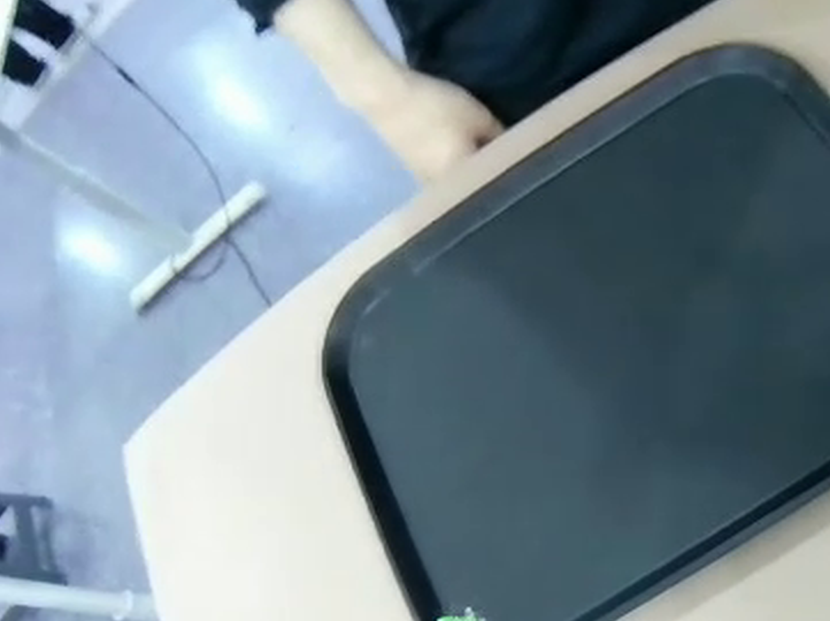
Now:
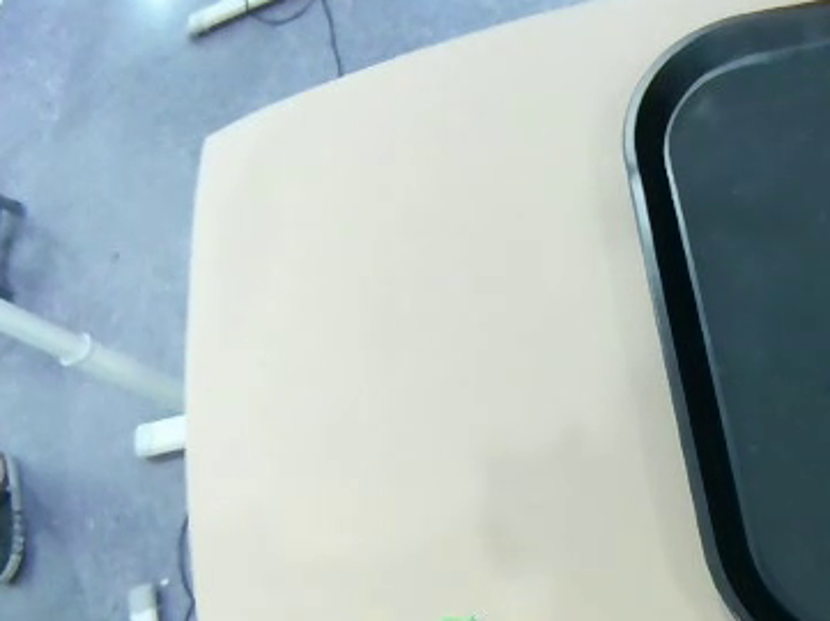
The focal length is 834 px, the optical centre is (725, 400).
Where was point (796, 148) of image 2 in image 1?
[420, 343]
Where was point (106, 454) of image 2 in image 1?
out of view
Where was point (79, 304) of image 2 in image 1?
[124, 566]
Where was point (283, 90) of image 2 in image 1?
[228, 335]
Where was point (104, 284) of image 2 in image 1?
[138, 544]
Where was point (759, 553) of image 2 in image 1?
hidden
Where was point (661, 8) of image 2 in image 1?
[337, 272]
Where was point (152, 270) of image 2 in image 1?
hidden
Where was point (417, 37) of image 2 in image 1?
[319, 253]
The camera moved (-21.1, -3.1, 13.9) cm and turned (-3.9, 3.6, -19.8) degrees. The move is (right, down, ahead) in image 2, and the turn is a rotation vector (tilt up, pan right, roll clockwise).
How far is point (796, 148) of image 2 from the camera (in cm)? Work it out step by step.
Match in image 1: (420, 343)
Lens distortion: too large to triangulate
Depth: about 31.7 cm
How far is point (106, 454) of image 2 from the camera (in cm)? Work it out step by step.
Match in image 1: out of view, so can't triangulate
Depth: about 126.1 cm
